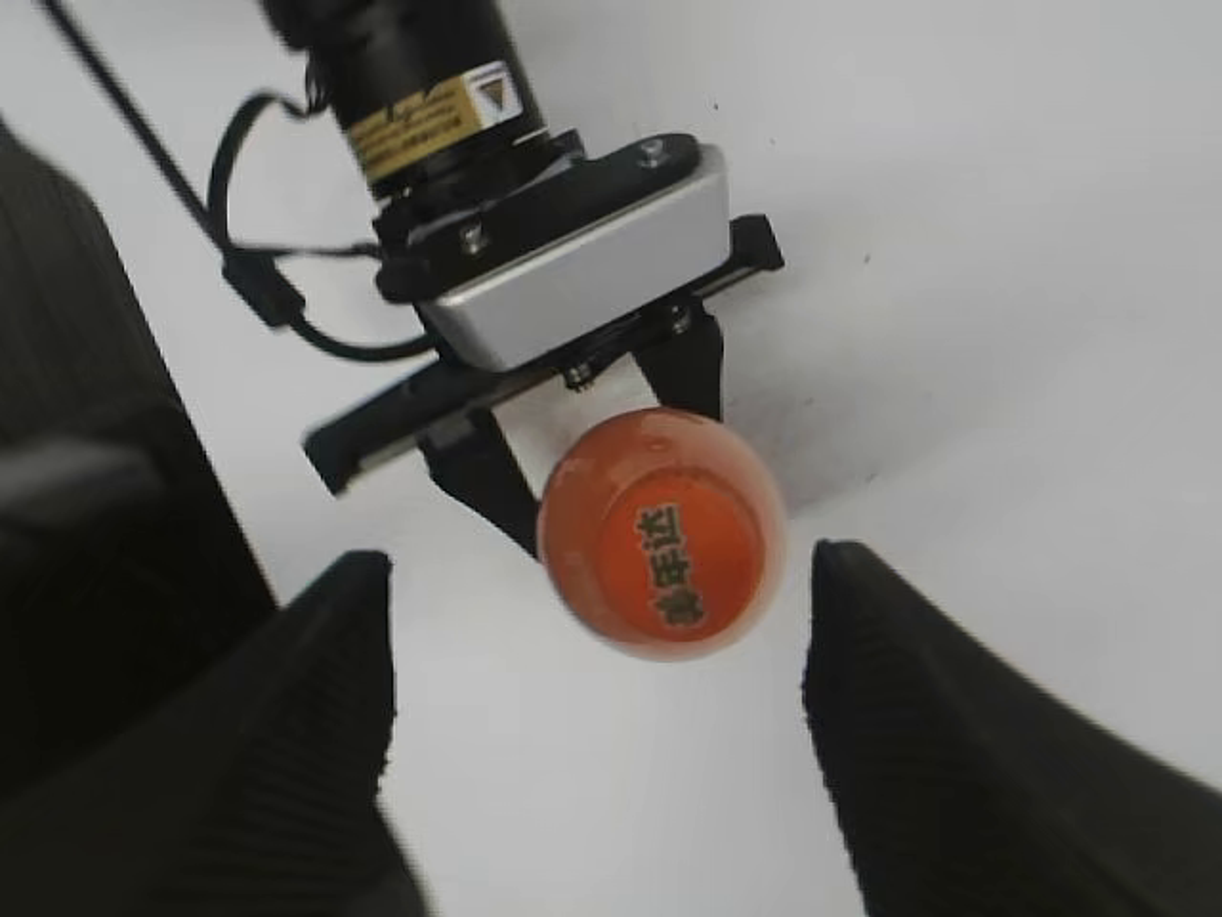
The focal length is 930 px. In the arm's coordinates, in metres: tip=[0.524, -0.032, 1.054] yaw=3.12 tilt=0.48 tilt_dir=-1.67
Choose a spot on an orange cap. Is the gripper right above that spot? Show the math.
Orange cap: pixel (663, 516)
Spot straight below the gripper: (589, 573)
Error right in the image: about 0.013 m
Error up in the image: about 0.011 m
Image right, in the arm's axes = (cos(yaw), sin(yaw)) = (cos(3.12), sin(3.12)) = (-1.000, 0.022)
Image up, in the arm's axes = (-sin(yaw), cos(yaw)) = (-0.022, -1.000)
Move = error right * image right + error up * image up = 0.013 * (-1.000, 0.022) + 0.011 * (-0.022, -1.000) = (-0.013, -0.011) m
New position = tip + move = (0.524, -0.032) + (-0.013, -0.011) = (0.511, -0.043) m
Length of the move = sqrt((-0.013)^2 + (-0.011)^2) = 0.017 m
Lined up (within 0.02 m)? 0.017 < 0.02, so yes
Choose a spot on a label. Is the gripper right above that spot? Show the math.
Label: pixel (422, 125)
Spot straight below the gripper: (589, 573)
Error right in the image: about -0.041 m
Error up in the image: about 0.112 m
Image right, in the arm's axes = (cos(yaw), sin(yaw)) = (cos(3.12), sin(3.12)) = (-1.000, 0.022)
Image up, in the arm's axes = (-sin(yaw), cos(yaw)) = (-0.022, -1.000)
Move = error right * image right + error up * image up = -0.041 * (-1.000, 0.022) + 0.112 * (-0.022, -1.000) = (0.039, -0.113) m
New position = tip + move = (0.524, -0.032) + (0.039, -0.113) = (0.563, -0.145) m
Length of the move = sqrt(0.039^2 + (-0.113)^2) = 0.120 m
Lined up (within 0.02 m)? 0.120 >= 0.02, so no
